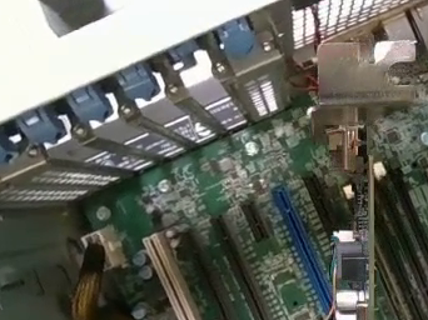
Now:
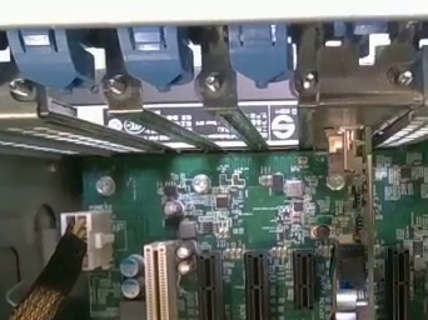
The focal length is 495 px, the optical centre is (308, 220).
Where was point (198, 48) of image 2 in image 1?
[111, 95]
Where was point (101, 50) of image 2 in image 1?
[65, 116]
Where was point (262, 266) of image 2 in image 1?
[224, 223]
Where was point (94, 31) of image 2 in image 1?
[56, 104]
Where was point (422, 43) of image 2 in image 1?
[220, 46]
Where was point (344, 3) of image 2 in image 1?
[148, 50]
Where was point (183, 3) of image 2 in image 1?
[87, 76]
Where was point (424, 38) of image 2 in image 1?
[219, 43]
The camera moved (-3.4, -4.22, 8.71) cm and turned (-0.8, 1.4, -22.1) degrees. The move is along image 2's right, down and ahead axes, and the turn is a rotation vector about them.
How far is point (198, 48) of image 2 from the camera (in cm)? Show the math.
Same point in image 1: (111, 95)
Lens distortion: small
Without the rotation = (111, 95) rotated by (0.8, -1.4, 22.1) degrees = (160, 18)
Disparity in x = 160 - 198 = -38 px
Pixels from centre = 160 - 308 = -148 px
Depth = (focal length * move right - pixels from centre * move ahead) / disparity = (495 * (-3.4) - (-148) * 8.71) / (-38) = (-1683 - (-1289.08)) / (-38) = -393.92 / (-38) = 10.4 cm
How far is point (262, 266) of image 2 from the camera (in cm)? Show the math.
Same point in image 1: (224, 223)
Lens distortion: small
Without the rotation = (224, 223) rotated by (0.8, -1.4, 22.1) degrees = (218, 182)
Disparity in y = 182 - 266 = -84 px
Pixels from centre = 182 - 220 = -38 px
Depth = (focal length * move down - pixels from centre * move ahead) / disparity = (495 * (-4.22) - (-38) * 8.71) / (-84) = (-2088.9 - (-330.98)) / (-84) = -1757.92 / (-84) = 20.9 cm
